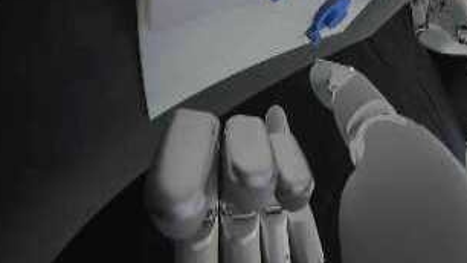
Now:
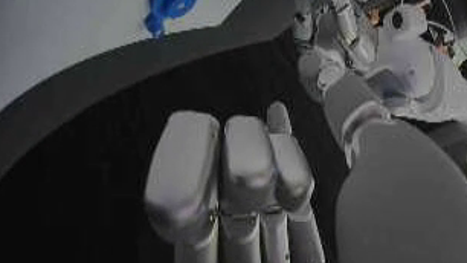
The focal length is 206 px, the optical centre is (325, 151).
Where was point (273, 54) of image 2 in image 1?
[366, 49]
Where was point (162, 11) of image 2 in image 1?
[324, 25]
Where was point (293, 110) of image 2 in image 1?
[389, 100]
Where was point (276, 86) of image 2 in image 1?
[372, 78]
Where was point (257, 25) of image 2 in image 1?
[365, 26]
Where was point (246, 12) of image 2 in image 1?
[362, 17]
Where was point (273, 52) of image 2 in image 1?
[366, 47]
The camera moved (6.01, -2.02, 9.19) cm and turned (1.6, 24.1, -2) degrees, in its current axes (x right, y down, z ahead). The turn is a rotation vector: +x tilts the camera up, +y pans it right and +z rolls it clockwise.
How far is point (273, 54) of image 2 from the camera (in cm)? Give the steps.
In image 1: (366, 49)
Lens distortion: too large to triangulate
Depth ≈ 120.4 cm
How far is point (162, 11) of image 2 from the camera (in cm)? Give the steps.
In image 1: (324, 25)
Lens distortion: too large to triangulate
Depth ≈ 15.5 cm
